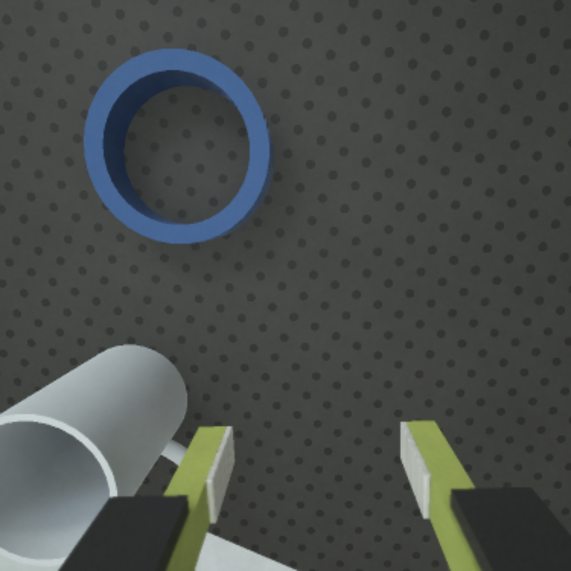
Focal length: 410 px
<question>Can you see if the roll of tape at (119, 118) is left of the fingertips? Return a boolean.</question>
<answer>true</answer>
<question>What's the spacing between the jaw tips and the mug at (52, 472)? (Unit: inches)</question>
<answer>That's about 6.2 inches.</answer>
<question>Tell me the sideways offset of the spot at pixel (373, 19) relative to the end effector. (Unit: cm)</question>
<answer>I'd say 3.1 centimeters to the right.</answer>
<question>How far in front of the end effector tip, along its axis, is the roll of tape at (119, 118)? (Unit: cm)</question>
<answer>9.2 centimeters from the fingertips.</answer>
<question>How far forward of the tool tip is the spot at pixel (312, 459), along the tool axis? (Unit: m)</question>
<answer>Estimated 0.100 meters.</answer>
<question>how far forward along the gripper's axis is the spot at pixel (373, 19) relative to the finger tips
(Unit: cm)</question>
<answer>Estimated 10.4 centimeters.</answer>
